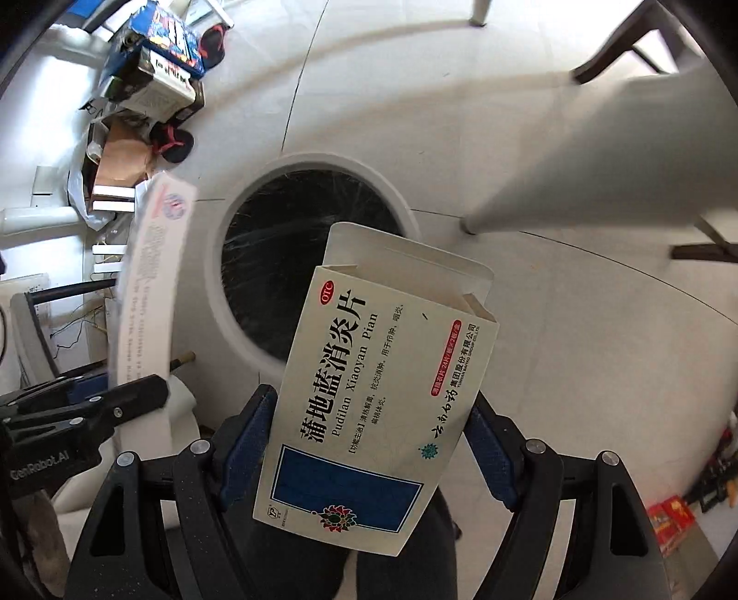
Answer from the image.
Prompt: Can you tell me which is farther away, point (x=295, y=122) or point (x=536, y=188)? Format: JSON
Response: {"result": "point (x=295, y=122)"}

Prompt: For this image, determine the depth of point (x=544, y=399). In centimeters, please. Format: JSON
Response: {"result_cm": 53.0}

Prompt: Can you see the cream medicine carton? Format: JSON
Response: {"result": true}

